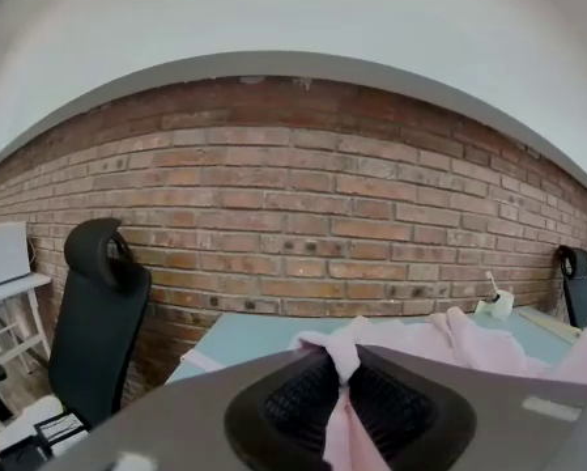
For this image, determine the depth of pixel [283, 200].
A) 20.8 inches B) 87.2 inches C) 33.6 inches D) 54.1 inches
A)
the camera and pixel [169, 349] less than 40 inches apart?
A) Yes B) No
A)
What's the depth to pixel [510, 208]?
A) 9.0 inches B) 2.3 inches C) 4.6 inches D) 17.8 inches
D)
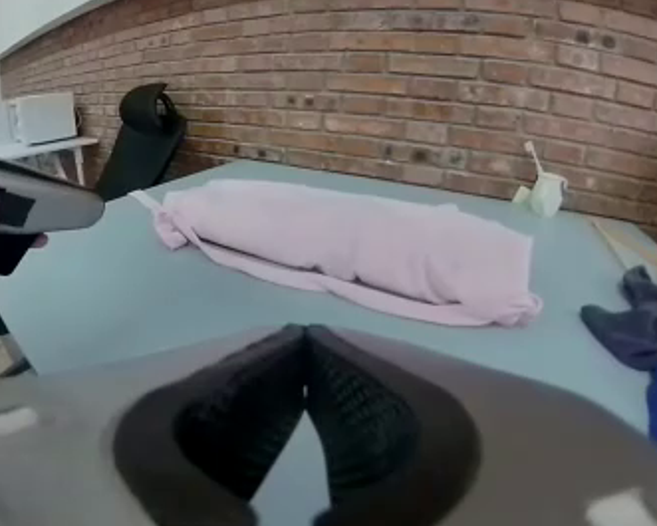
For this image, determine the depth of pixel [82, 44].
A) 40.0 inches B) 20.6 inches
A)
the camera and pixel [526, 340] less than 8 inches apart?
A) Yes B) No
B)
What's the depth to pixel [36, 68]?
A) 50.6 inches B) 96.7 inches C) 185.1 inches
A)
